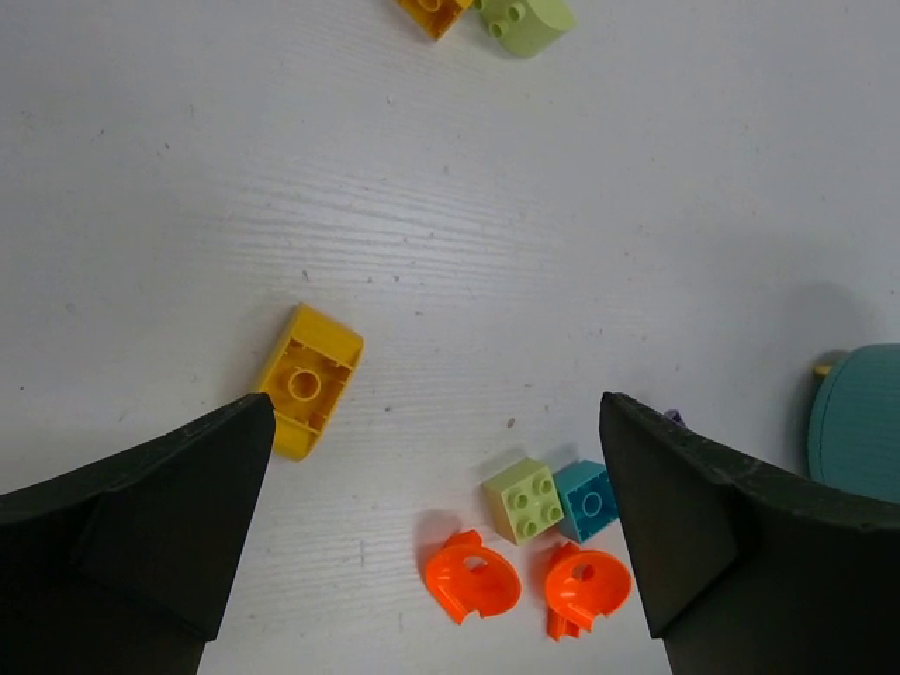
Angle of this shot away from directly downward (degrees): 26
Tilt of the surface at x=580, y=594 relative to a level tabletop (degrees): 8
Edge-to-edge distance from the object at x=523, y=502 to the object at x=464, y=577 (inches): 0.4
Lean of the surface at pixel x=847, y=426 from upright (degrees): 6
